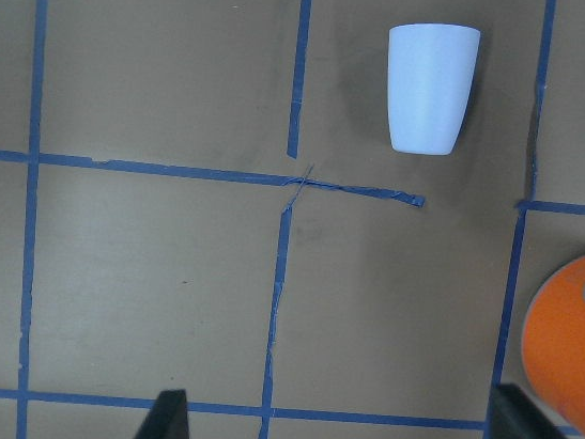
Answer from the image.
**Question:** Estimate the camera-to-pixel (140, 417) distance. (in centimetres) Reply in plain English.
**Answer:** The camera sees pixel (140, 417) at a depth of 50.8 centimeters.

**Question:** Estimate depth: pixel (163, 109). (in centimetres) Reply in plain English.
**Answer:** From where the picture was taken, pixel (163, 109) is about 47.4 centimeters away.

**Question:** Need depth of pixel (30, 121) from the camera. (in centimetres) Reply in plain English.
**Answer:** In this image, the depth of pixel (30, 121) is roughly 47.1 centimeters.

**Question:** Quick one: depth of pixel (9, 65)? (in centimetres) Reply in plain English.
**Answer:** The z-distance from the camera to pixel (9, 65) is 46.4 centimeters.

